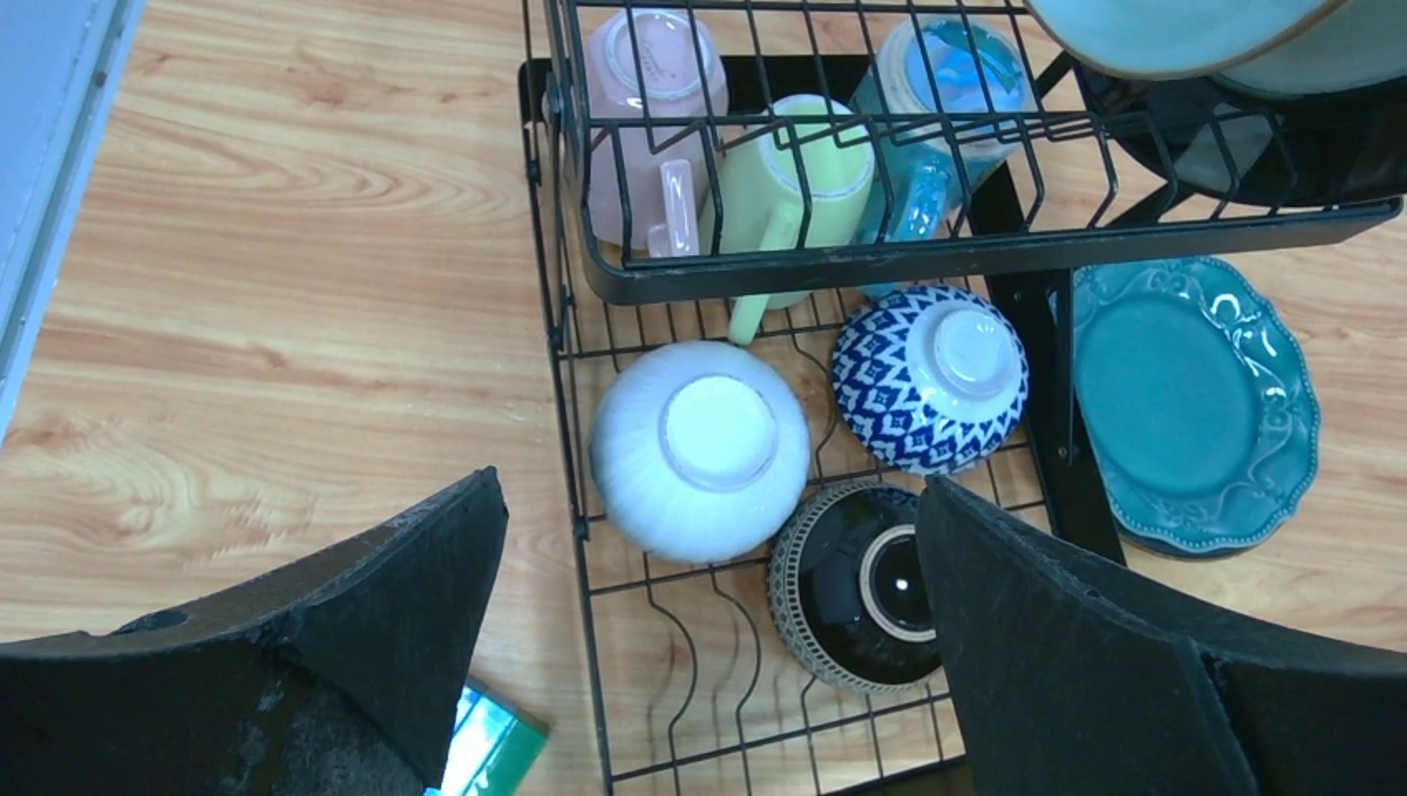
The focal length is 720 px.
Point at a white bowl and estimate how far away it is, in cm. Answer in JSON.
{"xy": [701, 440], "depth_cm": 32.6}
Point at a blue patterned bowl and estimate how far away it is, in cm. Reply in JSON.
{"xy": [929, 373], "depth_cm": 37.6}
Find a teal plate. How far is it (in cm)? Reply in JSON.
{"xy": [1198, 405], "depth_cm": 47.2}
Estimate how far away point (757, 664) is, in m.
0.395
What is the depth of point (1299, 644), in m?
0.069
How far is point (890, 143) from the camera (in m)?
0.350
